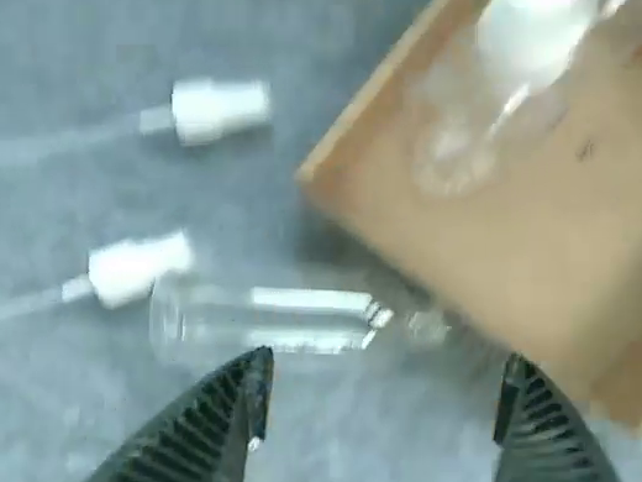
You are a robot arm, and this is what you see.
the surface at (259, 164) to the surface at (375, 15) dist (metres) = 0.088
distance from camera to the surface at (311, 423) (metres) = 0.231
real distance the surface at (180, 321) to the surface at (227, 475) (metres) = 0.156
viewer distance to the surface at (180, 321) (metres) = 0.242
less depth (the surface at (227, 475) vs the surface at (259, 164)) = surface at (227, 475)
